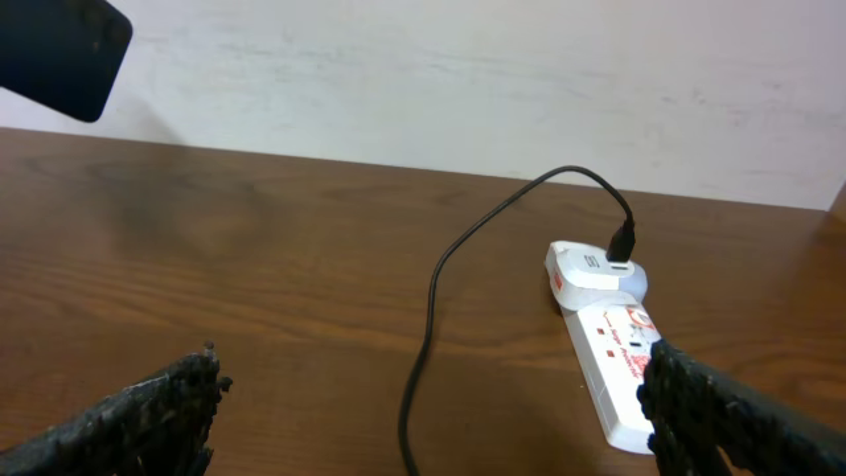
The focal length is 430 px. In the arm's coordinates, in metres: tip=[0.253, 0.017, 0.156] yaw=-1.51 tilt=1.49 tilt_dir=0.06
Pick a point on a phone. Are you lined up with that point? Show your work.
Phone: at (66, 37)
Going straight down, the gripper lands: below the picture
Offset right in the picture ≈ -0.206 m
Offset up in the picture ≈ 0.200 m
Picture right, in the arm's axes = (cos(yaw), sin(yaw)) = (cos(-1.51), sin(-1.51)) = (0.061, -0.998)
Picture up, in the arm's axes = (-sin(yaw), cos(yaw)) = (0.998, 0.061)
Move = offset right × picture right + offset up × picture up = -0.206 × (0.061, -0.998) + 0.200 × (0.998, 0.061) = (0.187, 0.218) m
Target = tip + move = (0.253, 0.017) + (0.187, 0.218) = (0.440, 0.235) m
Distance to move = √(0.187² + 0.218²) = 0.287 m
Lined up (within 0.02 m)? 0.287 ≥ 0.02, so no
